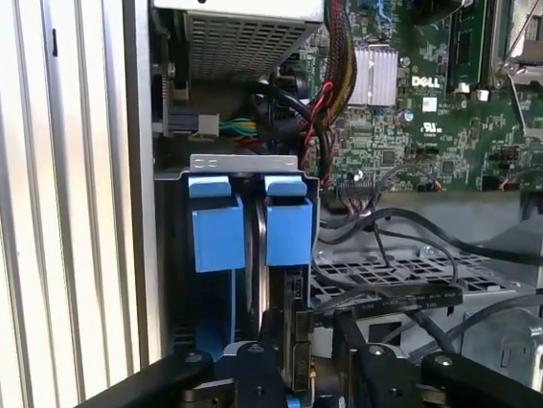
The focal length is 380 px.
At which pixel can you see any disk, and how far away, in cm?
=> (288,236), 15.8 cm
